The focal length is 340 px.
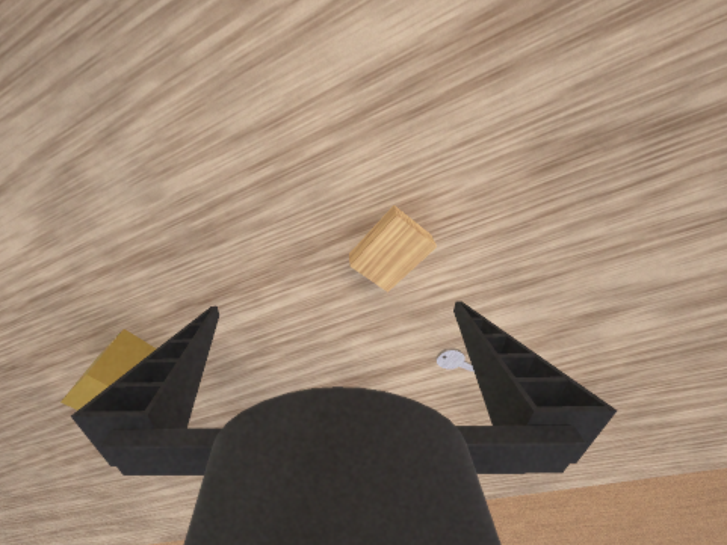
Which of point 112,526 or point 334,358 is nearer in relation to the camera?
point 334,358

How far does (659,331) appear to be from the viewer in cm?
30.7

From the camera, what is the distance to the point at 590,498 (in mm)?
1932

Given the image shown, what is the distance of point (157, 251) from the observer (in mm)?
242

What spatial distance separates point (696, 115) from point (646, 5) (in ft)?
0.231

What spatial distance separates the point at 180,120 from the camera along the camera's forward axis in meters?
0.197

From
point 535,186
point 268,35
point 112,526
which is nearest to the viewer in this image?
point 268,35

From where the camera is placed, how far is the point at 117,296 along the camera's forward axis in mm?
262

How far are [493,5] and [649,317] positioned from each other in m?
0.261

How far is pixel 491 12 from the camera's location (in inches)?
7.25

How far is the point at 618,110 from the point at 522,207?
67 millimetres

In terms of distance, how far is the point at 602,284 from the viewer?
278 mm

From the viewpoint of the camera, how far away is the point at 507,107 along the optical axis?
20.8cm

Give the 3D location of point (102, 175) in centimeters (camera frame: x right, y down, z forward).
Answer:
(-17.9, -6.5, 21.0)

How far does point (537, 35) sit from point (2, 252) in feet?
1.284

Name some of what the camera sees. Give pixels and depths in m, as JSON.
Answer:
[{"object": "block", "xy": [392, 249], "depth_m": 0.232}, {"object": "key", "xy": [452, 360], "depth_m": 0.312}]

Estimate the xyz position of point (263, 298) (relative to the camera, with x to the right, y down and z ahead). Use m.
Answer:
(-0.086, 0.022, 0.270)
